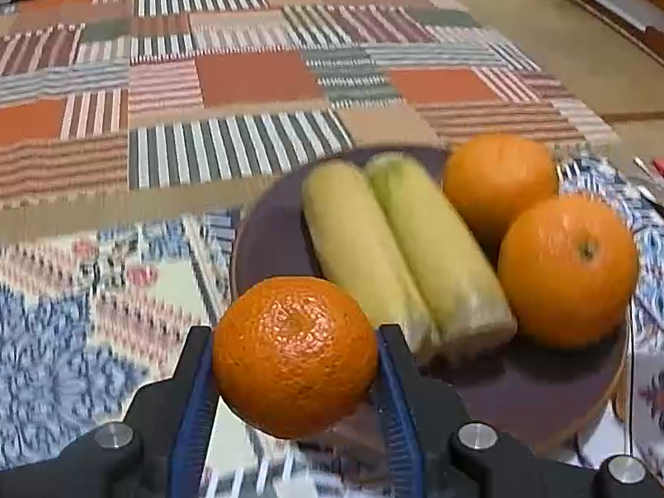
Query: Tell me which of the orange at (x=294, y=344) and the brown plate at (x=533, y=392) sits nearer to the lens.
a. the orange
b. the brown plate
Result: a
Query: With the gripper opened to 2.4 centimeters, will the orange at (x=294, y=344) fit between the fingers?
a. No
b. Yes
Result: a
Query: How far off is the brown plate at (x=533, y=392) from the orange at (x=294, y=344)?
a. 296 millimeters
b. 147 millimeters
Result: b
